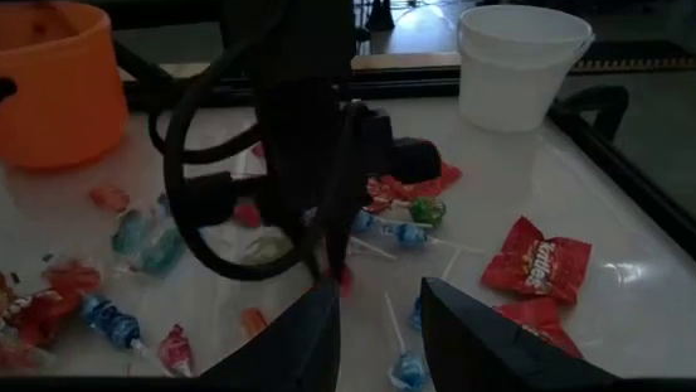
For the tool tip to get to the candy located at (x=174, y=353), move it twelve centimetres to the left, twelve centimetres down and thirteen centimetres forward.
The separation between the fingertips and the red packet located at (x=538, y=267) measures twenty-six centimetres.
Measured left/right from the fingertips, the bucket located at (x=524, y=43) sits eighteen centimetres to the right.
